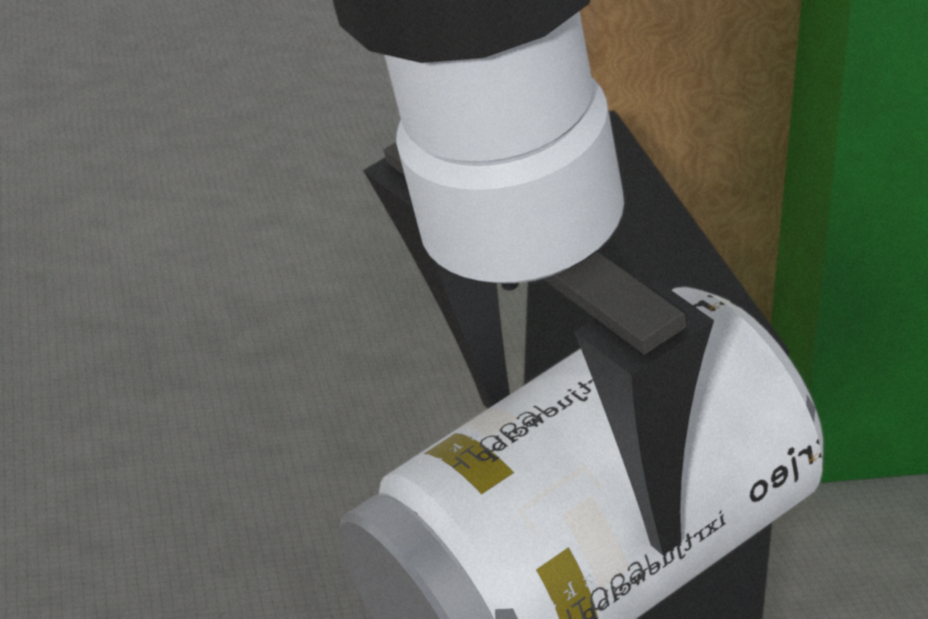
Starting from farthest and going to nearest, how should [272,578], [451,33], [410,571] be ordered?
[272,578] > [410,571] > [451,33]

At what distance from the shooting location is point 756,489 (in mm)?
686

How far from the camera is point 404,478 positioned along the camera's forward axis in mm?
671

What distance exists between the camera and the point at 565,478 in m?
0.661

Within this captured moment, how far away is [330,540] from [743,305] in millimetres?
950

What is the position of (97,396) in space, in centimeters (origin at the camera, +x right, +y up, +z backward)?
(-52.9, -12.6, -310.7)

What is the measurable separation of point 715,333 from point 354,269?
284.0cm

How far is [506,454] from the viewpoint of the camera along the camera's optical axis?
66.6cm

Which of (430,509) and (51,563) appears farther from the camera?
(51,563)

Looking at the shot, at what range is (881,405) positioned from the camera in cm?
289.1

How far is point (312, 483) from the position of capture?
114.20 inches

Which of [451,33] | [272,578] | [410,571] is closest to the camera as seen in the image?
[451,33]

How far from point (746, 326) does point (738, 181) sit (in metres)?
2.225

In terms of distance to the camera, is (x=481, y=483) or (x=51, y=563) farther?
(x=51, y=563)

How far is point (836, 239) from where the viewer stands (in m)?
2.765

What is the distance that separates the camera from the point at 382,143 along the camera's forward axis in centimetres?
402.0

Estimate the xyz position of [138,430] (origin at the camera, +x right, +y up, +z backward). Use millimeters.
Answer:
(-456, -169, -3022)

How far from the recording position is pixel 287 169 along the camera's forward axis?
3.895 meters

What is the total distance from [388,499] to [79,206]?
123.19 inches

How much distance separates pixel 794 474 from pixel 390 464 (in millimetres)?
2274

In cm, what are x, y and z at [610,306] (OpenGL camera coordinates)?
(4.0, 0.1, -59.4)

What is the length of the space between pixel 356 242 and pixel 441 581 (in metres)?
2.978

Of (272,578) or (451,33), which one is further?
(272,578)
